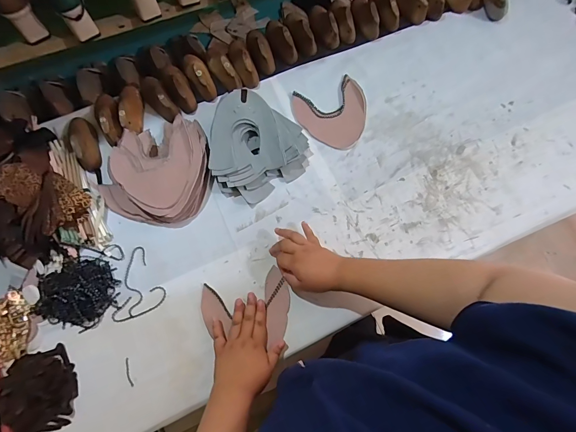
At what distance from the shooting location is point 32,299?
59.5 cm

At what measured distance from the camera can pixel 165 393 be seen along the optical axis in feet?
1.79

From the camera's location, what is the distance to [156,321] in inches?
23.07

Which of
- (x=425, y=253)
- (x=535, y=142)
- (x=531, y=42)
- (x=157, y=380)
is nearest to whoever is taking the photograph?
(x=157, y=380)

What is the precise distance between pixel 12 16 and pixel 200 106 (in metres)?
0.37

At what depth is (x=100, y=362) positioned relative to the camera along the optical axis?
1.873 feet

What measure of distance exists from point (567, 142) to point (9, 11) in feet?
3.83

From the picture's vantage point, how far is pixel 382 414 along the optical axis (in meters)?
0.24

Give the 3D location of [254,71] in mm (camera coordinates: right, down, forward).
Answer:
(-77, -331, 726)

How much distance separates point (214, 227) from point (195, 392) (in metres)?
0.30

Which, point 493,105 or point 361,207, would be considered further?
point 493,105

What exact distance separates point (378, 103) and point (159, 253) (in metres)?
0.59

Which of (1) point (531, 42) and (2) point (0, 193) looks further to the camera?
(1) point (531, 42)

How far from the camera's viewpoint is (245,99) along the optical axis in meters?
0.66

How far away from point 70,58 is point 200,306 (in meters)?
0.83

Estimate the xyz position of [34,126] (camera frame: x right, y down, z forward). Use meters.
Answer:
(-0.556, -0.196, 0.696)

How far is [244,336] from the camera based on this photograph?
21.74 inches

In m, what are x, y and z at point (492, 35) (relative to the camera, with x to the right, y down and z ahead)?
(0.532, -0.470, 0.826)

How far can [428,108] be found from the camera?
2.440 feet

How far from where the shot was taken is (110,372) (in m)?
0.56

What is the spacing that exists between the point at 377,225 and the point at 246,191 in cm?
27.9

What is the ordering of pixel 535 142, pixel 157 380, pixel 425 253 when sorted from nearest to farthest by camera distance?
pixel 157 380 < pixel 425 253 < pixel 535 142
